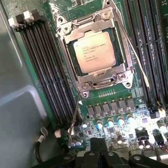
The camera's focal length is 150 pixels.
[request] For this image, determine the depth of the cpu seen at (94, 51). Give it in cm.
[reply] Roughly 17.6 cm.
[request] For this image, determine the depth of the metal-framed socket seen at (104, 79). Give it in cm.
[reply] Roughly 18.5 cm.
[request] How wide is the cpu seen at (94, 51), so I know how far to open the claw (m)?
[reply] Roughly 0.043 m.
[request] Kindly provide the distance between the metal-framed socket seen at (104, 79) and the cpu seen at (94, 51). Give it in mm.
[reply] Roughly 35 mm.
